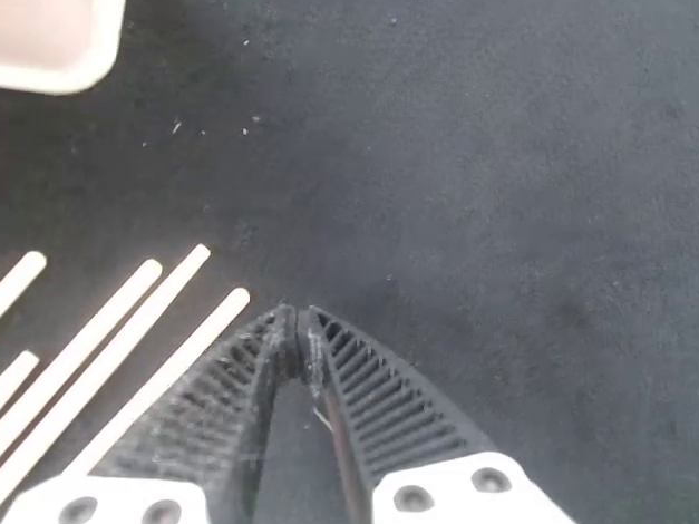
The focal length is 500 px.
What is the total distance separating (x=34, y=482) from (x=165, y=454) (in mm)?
79

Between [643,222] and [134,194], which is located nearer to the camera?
[134,194]

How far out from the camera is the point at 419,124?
0.179 m

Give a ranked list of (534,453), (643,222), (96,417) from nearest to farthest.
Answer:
1. (96,417)
2. (534,453)
3. (643,222)

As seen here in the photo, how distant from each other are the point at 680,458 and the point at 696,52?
0.526 ft

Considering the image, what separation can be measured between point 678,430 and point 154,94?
8.10 inches

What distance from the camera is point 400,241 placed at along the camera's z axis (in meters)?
0.168

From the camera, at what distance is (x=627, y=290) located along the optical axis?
180mm

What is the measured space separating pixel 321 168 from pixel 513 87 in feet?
0.265

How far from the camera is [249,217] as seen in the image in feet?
0.527

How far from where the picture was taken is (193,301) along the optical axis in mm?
152

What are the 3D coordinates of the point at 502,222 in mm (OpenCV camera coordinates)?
(53, -14, 177)

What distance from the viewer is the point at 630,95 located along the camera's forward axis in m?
0.198

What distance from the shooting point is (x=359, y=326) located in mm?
160

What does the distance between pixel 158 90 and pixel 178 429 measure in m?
0.118

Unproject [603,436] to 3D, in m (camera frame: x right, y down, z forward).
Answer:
(0.082, 0.056, 0.166)

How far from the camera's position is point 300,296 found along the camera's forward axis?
158 millimetres

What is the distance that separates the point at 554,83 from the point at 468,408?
0.411ft

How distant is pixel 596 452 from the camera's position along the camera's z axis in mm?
165

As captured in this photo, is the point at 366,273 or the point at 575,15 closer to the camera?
the point at 366,273

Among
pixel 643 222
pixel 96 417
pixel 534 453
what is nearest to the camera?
pixel 96 417

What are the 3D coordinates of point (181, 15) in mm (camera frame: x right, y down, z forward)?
(-57, -84, 171)
